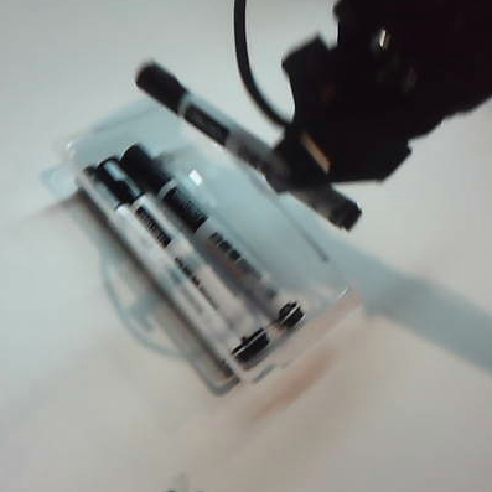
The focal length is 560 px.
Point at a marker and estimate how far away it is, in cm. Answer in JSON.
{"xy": [145, 171], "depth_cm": 33.6}
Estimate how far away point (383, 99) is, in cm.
20.4
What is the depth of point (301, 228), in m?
0.385
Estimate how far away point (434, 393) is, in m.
0.356
